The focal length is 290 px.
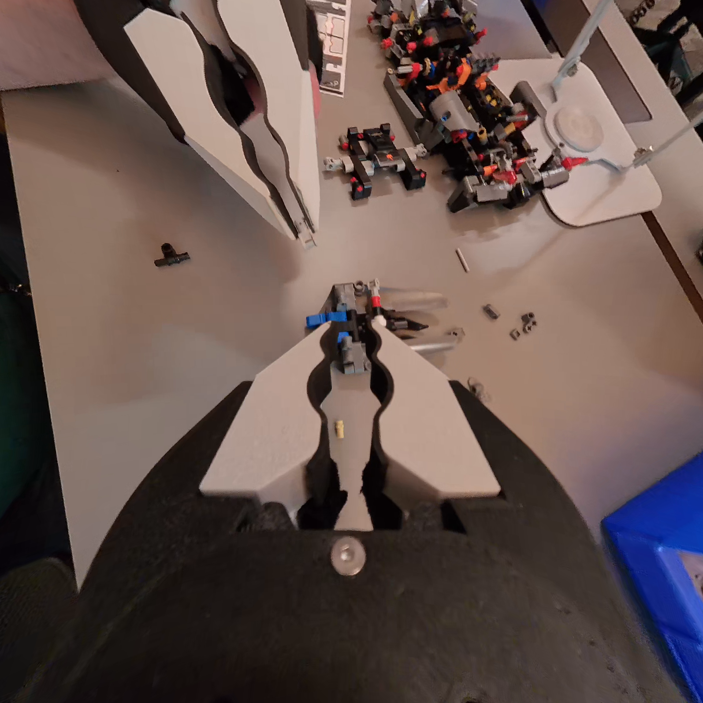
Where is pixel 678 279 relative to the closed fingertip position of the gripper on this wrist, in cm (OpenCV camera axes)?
(36.1, -6.5, 17.4)

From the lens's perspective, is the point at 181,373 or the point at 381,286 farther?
the point at 381,286

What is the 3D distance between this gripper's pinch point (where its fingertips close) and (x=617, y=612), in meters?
0.127

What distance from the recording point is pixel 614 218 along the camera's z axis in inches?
12.81

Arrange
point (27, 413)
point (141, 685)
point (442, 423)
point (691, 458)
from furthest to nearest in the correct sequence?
1. point (691, 458)
2. point (27, 413)
3. point (442, 423)
4. point (141, 685)

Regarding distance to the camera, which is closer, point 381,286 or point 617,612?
point 617,612

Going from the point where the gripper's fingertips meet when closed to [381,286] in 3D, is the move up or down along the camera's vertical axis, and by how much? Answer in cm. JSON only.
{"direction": "up", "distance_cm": 4.1}

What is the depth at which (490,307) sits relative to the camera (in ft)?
0.862

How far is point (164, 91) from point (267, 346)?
147mm

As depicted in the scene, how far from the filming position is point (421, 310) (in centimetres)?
25.8

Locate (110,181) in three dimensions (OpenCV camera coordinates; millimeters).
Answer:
(-189, -133, 231)

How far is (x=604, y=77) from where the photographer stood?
1.282 ft

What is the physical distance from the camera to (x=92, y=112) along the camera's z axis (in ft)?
0.792

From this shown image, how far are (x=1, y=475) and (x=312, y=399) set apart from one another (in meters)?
0.248

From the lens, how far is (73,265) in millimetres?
212

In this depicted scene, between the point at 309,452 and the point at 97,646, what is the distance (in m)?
0.042

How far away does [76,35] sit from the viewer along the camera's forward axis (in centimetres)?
19.6

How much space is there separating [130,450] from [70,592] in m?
0.125

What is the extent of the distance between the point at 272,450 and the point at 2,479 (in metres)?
0.248

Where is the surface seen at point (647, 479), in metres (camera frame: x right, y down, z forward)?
(0.259, 0.112, 0.259)

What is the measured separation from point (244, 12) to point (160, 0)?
0.035m

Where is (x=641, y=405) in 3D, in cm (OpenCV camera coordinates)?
(27.2, 5.1, 27.6)

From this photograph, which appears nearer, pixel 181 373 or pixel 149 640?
pixel 149 640

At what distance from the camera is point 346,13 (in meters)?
0.324

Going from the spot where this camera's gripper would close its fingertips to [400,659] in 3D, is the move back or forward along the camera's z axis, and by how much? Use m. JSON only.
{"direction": "back", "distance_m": 0.113}

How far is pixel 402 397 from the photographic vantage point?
0.088 m

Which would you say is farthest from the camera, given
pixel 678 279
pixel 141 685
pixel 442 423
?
pixel 678 279
